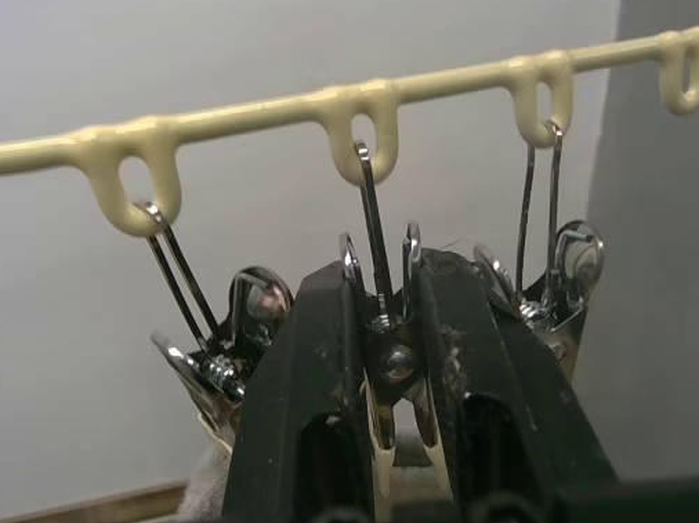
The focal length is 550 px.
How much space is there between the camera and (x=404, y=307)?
99mm

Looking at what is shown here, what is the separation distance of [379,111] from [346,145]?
0.034 feet

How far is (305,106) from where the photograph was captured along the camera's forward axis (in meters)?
0.119

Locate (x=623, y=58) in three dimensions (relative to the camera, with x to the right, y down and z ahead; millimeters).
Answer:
(75, -55, 149)

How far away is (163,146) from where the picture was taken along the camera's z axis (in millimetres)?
111

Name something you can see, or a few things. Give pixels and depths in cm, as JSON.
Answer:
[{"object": "clip", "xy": [379, 330], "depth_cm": 9.9}]

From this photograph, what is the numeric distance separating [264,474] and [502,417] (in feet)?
0.095

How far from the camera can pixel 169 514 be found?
3.167ft

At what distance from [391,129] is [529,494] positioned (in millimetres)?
80

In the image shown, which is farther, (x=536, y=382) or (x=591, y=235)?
(x=591, y=235)

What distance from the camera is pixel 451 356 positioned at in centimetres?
7.2

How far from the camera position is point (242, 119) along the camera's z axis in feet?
0.371

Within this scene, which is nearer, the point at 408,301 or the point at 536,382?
the point at 536,382

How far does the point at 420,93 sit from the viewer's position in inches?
4.93

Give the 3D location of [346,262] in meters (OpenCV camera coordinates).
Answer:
(0.000, 0.000, 0.101)

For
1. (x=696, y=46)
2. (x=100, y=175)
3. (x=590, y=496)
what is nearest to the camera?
(x=590, y=496)

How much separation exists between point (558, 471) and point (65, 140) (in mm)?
101

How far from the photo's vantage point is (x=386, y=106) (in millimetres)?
120
